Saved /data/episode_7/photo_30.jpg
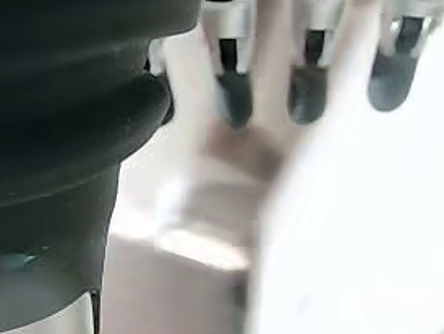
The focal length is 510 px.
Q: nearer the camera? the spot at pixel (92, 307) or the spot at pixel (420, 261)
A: The spot at pixel (92, 307)
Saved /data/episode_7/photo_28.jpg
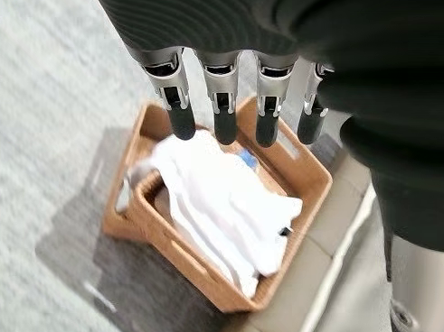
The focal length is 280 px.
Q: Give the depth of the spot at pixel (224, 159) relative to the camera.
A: 0.479m
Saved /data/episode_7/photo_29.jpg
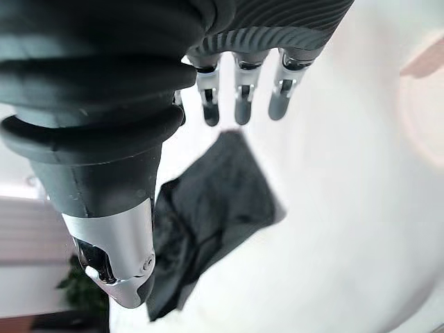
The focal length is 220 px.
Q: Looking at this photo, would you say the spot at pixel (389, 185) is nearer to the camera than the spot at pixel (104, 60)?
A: No
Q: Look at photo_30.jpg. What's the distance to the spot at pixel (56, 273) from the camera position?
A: 0.068m
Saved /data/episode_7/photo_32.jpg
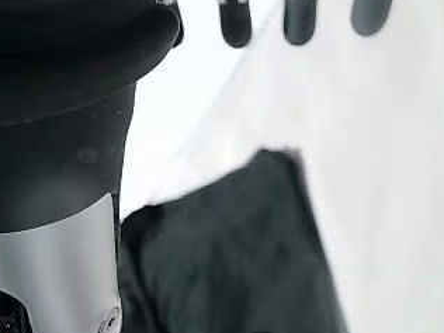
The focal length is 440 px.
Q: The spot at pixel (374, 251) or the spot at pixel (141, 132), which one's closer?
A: The spot at pixel (374, 251)
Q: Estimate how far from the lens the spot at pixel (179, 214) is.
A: 0.442m
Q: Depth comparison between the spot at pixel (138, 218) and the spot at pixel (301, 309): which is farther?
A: The spot at pixel (138, 218)
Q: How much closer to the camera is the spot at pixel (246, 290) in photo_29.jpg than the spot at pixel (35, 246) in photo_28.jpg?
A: 0.188m
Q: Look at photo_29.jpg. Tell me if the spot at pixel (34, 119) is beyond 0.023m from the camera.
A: Yes
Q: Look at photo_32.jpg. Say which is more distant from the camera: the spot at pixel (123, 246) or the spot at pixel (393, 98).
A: The spot at pixel (123, 246)
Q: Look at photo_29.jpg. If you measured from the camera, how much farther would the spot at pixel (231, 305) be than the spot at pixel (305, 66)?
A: 0.216m
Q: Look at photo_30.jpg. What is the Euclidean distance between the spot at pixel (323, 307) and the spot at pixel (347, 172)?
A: 0.236m
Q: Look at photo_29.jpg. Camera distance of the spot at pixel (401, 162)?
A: 0.204m
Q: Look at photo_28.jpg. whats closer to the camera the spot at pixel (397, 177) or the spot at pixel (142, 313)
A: The spot at pixel (397, 177)
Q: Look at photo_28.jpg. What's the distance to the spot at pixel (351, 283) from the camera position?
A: 0.456m
